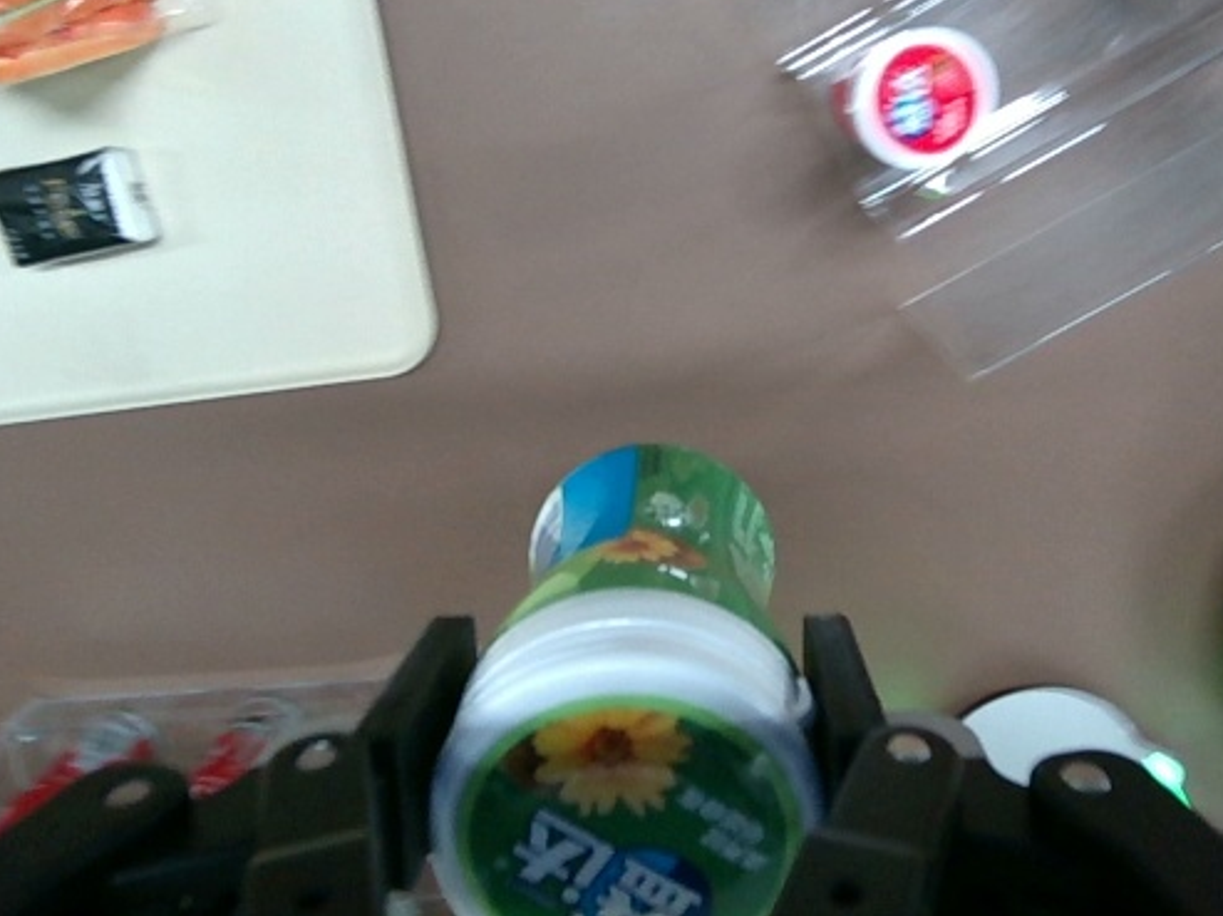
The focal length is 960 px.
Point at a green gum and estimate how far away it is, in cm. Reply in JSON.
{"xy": [623, 726], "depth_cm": 12.0}
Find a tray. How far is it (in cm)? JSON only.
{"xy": [274, 175], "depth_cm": 55.5}
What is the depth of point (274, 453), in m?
0.596
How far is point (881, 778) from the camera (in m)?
0.099
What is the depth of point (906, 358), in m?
0.589
